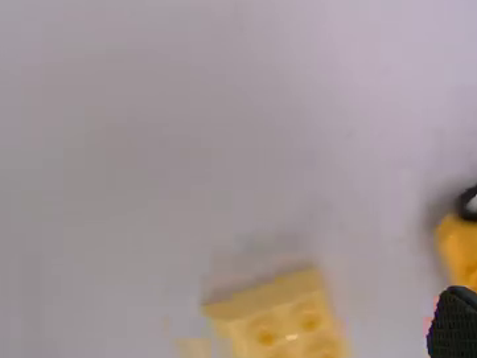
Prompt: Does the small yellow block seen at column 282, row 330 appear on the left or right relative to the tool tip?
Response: Right.

